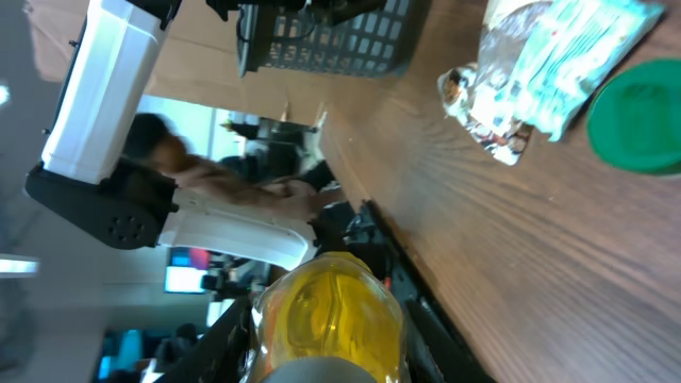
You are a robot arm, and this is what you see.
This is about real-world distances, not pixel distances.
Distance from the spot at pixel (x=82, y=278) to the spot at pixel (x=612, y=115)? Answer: 13.4 feet
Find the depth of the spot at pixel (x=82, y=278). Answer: 10.6 feet
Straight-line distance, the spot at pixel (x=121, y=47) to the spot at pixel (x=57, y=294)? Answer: 12.9 feet
